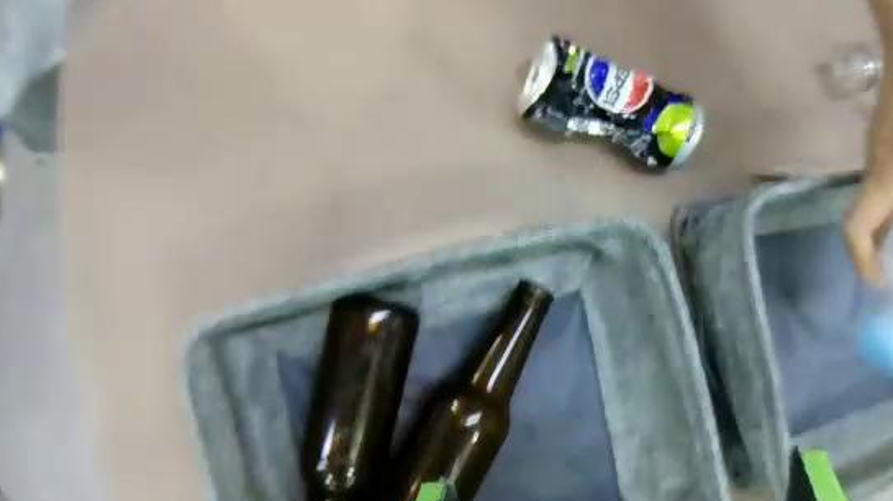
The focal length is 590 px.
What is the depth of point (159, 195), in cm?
37.2
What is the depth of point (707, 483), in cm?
34.5
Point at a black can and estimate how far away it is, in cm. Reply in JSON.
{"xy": [575, 92], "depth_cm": 39.0}
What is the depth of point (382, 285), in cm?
33.3
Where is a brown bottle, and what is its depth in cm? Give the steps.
Pixel: (459, 433)
Endpoints: (427, 404), (501, 443)
Size in the image = sqrt((501 - 427)^2 + (443 - 404)^2) = 84 px
Physical size ≈ 5.0 cm
Depth = focal length * physical size / size in the image = 590 * 5.0 / 84 = 35.1 cm
